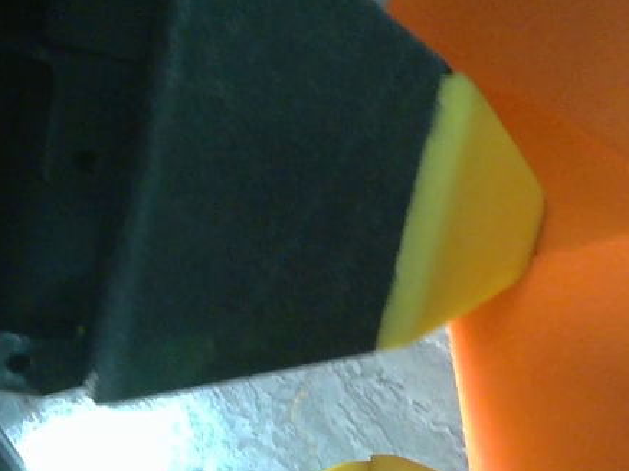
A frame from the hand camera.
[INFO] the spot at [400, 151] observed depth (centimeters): 6.6
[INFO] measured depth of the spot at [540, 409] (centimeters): 9.7
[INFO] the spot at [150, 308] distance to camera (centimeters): 6.4
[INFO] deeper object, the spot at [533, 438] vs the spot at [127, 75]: spot at [533, 438]
